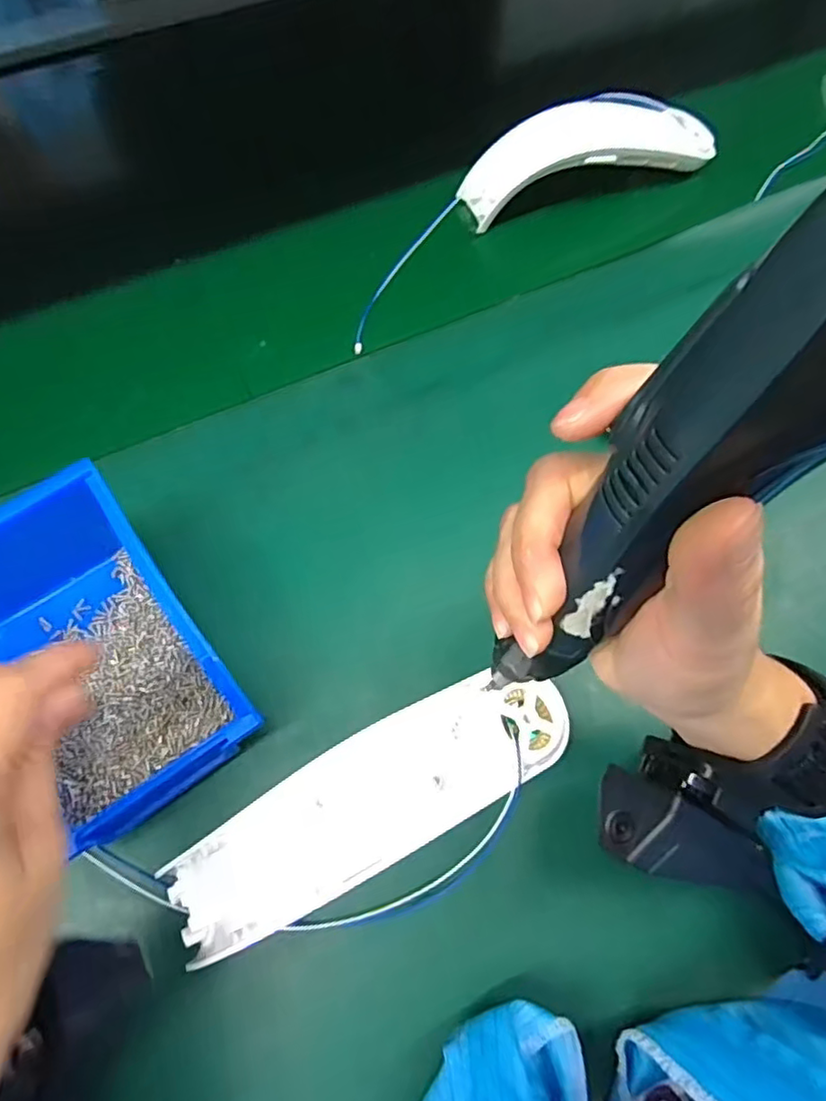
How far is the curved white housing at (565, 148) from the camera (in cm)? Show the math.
Edges: (455, 196), (705, 124)
Actual size ≈ 19.3 cm
Apparent size = sqrt((705 - 455)^2 + (196 - 124)^2) = 260 px
Focal length ≈ 600 px
Distance = focal length * actual size / apparent size = 600 * 19.3 / 260 = 44.5 cm
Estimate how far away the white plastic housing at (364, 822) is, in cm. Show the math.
Edges: (181, 931), (564, 700)
Actual size ≈ 19.8 cm
Apparent size = sqrt((564 - 181)^2 + (931 - 700)^2) = 447 px
Distance = focal length * actual size / apparent size = 600 * 19.8 / 447 = 26.6 cm
